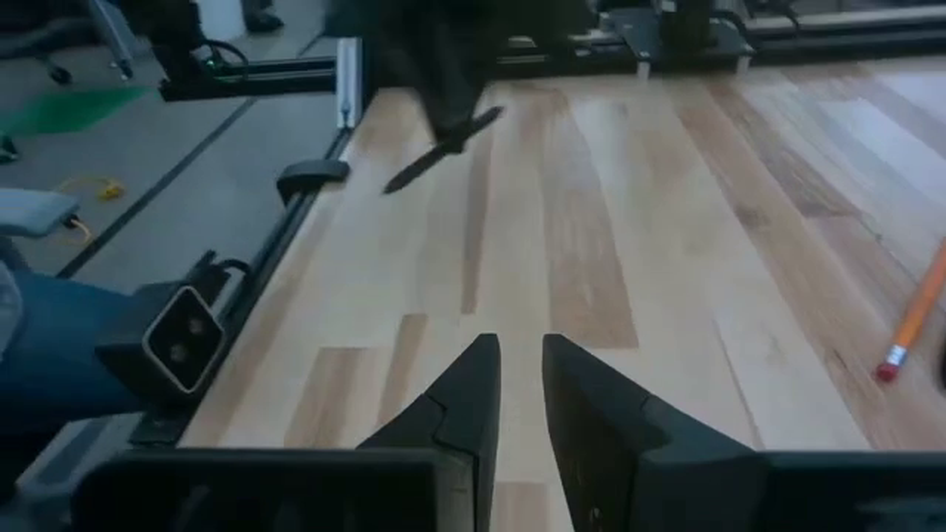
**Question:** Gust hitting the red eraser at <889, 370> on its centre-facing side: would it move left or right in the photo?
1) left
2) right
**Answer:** 2)

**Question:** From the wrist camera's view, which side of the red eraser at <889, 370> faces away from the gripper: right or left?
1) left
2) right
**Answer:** 2)

